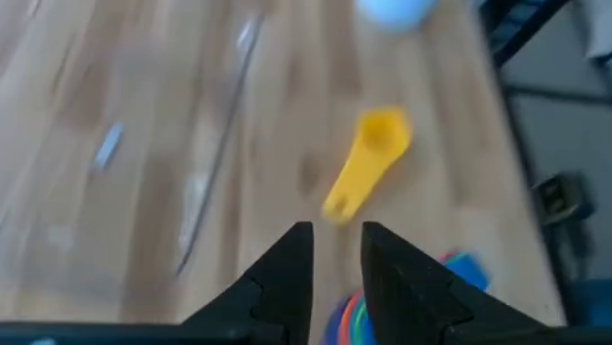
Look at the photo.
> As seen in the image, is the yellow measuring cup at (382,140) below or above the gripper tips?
above
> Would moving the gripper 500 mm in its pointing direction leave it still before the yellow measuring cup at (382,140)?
nope
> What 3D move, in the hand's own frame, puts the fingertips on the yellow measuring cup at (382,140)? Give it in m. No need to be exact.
right 0.07 m, then down 0.06 m, then forward 0.32 m
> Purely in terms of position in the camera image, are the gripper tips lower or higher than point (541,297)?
higher
